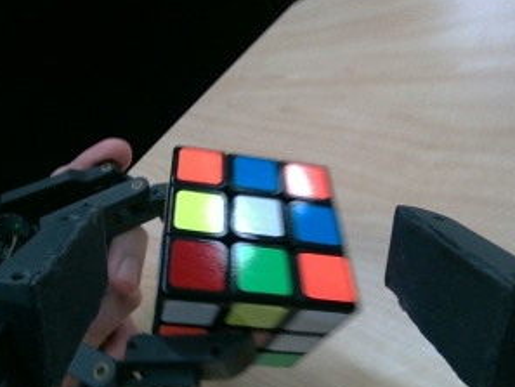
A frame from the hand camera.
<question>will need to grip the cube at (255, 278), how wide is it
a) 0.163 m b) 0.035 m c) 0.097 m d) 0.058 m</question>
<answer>d</answer>
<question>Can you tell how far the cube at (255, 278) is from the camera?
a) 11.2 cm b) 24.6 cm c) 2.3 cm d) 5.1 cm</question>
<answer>a</answer>
